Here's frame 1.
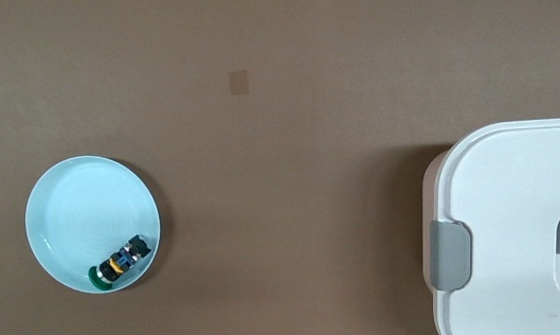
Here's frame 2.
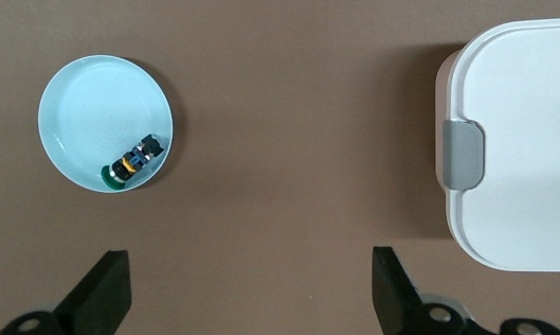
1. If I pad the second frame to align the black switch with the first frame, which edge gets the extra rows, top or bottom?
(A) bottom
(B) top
(B) top
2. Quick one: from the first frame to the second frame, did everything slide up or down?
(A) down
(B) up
(B) up
